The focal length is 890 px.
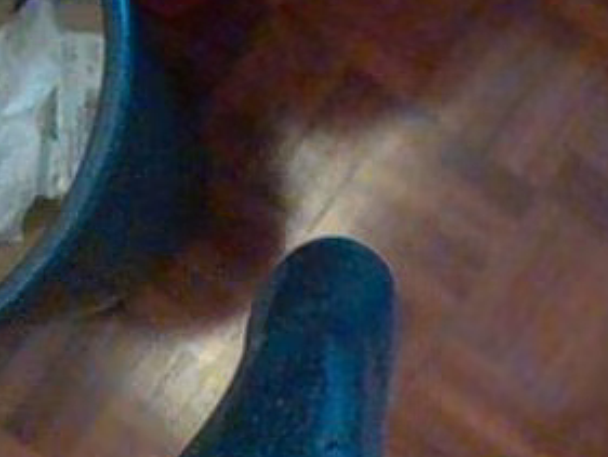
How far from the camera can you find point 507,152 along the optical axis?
65.3 cm

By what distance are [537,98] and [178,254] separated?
297 millimetres

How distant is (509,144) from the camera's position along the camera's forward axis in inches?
25.72

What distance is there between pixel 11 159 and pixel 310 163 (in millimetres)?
220

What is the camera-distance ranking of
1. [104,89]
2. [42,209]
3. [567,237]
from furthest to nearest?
[567,237] → [42,209] → [104,89]

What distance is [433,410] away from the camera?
2.118 feet

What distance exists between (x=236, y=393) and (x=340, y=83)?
61.8 centimetres

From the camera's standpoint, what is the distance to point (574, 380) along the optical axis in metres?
0.62

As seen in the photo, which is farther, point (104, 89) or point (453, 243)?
point (453, 243)

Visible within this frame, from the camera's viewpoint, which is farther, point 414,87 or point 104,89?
point 414,87

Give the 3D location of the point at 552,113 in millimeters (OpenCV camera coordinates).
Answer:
(190, -87, 648)

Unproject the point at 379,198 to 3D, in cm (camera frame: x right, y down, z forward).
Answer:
(5.9, -2.2, 66.6)

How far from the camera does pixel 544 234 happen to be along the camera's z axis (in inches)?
25.29

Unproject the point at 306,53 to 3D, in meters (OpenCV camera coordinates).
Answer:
(0.004, -0.134, 0.686)

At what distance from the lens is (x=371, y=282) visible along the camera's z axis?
0.09 meters

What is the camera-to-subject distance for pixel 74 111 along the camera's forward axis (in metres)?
0.54

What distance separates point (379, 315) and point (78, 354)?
0.64 meters

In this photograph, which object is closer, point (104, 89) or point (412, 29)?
point (104, 89)

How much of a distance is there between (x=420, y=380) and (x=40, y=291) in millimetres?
316

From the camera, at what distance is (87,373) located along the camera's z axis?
691mm

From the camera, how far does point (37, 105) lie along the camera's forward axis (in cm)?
54.2

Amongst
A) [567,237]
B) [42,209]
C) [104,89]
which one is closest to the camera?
[104,89]

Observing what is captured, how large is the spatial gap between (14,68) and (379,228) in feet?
0.89
